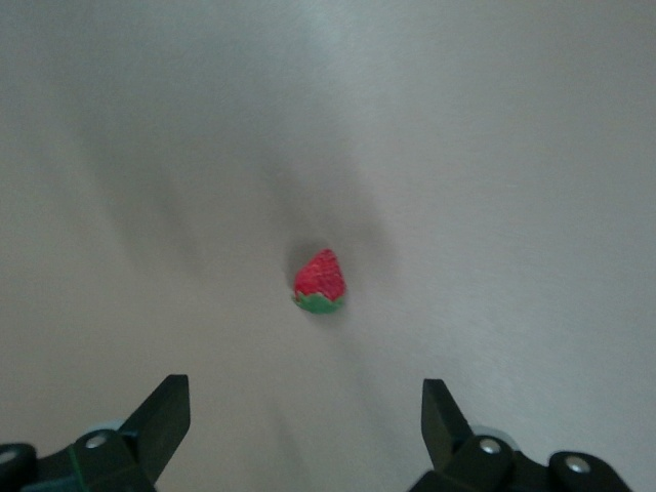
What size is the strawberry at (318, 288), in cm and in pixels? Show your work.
Actual size ≈ 3.1 cm
Edges: (301, 307), (339, 268)
Apparent size = √((339 − 301)² + (307 − 268)²) = 54 px
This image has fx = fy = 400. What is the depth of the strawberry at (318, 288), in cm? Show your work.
Distance from the camera = focal length × actual size ÷ apparent size = 400 × 3.1 ÷ 54 = 23.0 cm
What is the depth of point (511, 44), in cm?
21.9
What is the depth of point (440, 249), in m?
0.234
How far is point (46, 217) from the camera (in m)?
0.256
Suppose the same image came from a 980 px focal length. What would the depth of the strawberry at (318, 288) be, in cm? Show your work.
Distance from the camera = focal length × actual size ÷ apparent size = 980 × 3.1 ÷ 54 = 56.3 cm
